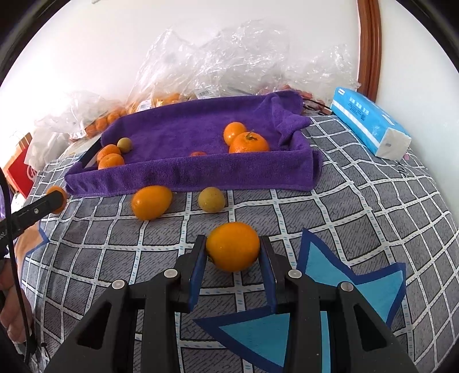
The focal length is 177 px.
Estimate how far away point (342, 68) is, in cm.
28.1
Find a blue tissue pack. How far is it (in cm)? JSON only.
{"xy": [370, 126], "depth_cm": 19.1}
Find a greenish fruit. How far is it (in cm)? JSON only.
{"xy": [211, 199], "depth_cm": 15.0}
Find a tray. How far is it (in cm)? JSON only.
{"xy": [201, 175], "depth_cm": 16.6}
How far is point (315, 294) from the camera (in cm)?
6.1
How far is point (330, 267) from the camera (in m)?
0.11
